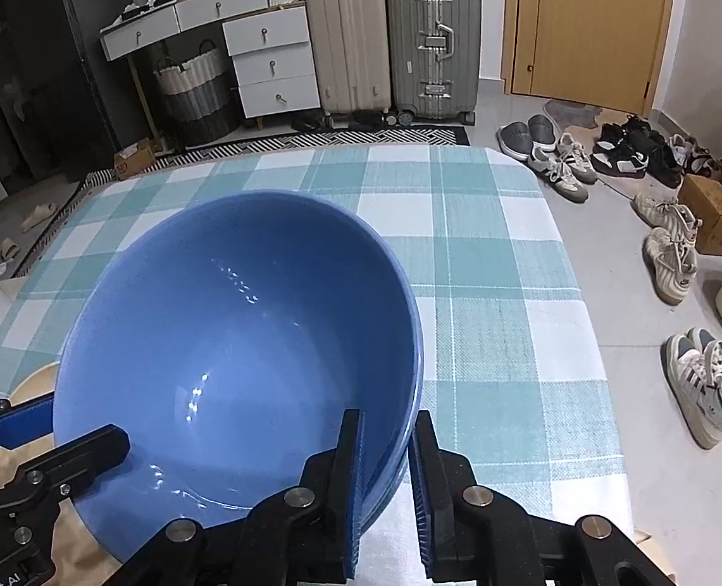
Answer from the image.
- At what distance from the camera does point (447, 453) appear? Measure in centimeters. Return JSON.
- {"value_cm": 8.9}
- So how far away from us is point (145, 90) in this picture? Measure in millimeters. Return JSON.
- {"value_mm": 1591}
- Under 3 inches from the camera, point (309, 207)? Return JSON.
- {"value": false}
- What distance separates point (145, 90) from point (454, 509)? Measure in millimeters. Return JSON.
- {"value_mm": 2214}
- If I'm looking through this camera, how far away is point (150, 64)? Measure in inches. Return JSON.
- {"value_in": 61.9}
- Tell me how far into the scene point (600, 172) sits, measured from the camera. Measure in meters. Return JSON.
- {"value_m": 1.199}
